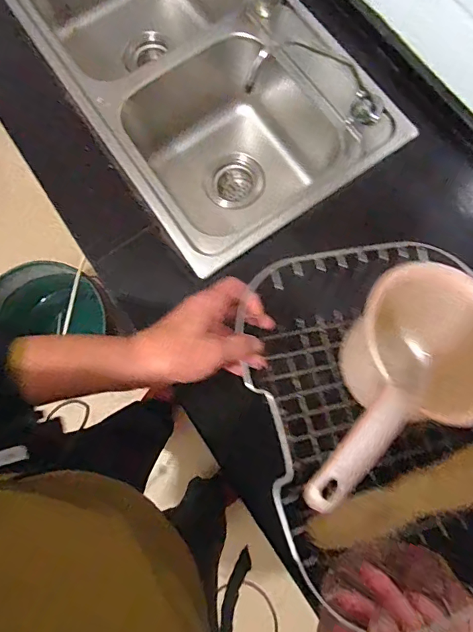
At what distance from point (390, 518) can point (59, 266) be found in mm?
903

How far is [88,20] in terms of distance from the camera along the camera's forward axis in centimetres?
92.1

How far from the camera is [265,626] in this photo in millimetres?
804

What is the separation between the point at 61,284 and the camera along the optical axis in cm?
108.7

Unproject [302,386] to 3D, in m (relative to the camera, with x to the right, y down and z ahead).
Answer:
(0.074, 0.077, 0.515)

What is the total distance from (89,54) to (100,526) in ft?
3.29

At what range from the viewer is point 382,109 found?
62.3 centimetres

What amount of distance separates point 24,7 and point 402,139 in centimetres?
65.5

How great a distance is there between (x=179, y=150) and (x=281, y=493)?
0.67 m

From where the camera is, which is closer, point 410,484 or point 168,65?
point 410,484

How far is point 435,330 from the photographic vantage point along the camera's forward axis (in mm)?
521

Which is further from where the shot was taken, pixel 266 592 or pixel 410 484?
pixel 266 592

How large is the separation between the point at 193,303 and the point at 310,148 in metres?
0.60

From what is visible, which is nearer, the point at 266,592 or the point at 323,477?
the point at 323,477

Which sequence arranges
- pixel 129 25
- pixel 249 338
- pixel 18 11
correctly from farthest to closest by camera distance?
pixel 129 25
pixel 18 11
pixel 249 338

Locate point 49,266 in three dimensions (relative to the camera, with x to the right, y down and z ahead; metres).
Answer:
(-0.443, -0.120, 1.075)

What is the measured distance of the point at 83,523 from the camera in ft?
0.92

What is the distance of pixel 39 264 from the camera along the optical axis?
1.06 meters

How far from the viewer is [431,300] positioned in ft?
1.68

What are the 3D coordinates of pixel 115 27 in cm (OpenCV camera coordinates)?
(-26.6, -63.1, 94.7)

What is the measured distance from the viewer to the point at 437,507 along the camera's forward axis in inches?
18.48

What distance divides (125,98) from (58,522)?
24.26 inches

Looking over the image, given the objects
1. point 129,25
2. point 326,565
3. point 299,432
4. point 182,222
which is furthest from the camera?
point 129,25
